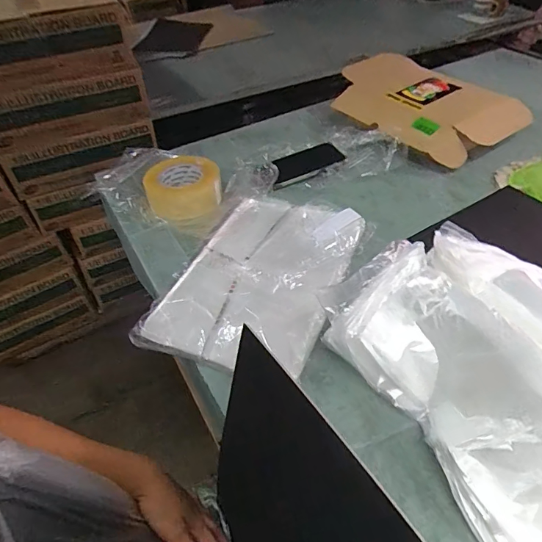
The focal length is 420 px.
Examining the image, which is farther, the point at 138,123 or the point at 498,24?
the point at 498,24

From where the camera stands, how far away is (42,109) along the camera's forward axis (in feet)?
3.952

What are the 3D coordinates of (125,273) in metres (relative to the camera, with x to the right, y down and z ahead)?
(-0.555, 0.010, 1.598)

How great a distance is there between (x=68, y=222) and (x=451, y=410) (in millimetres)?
1318

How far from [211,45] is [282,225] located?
1.781 metres

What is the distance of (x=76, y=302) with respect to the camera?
1608 mm

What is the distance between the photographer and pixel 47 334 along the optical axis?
5.349 feet

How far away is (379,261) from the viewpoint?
469 mm

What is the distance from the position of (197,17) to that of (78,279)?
182.0 centimetres

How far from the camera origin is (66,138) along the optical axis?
1.251 metres

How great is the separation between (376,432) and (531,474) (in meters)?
0.146

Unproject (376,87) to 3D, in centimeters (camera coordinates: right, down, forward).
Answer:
(25.8, -44.8, 102.1)

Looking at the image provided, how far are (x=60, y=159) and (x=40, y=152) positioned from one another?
61mm

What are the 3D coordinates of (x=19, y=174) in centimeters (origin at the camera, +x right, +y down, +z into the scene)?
(-77.7, -29.8, 128.9)

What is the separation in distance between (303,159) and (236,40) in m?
1.731

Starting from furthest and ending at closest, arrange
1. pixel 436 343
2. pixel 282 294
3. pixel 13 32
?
pixel 13 32, pixel 282 294, pixel 436 343

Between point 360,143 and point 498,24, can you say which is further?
point 498,24

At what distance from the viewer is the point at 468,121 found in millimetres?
806

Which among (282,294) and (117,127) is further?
(117,127)

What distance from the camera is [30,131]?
3.997ft

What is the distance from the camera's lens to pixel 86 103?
48.81 inches

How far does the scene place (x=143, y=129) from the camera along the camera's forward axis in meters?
1.347

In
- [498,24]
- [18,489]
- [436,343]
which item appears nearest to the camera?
[18,489]
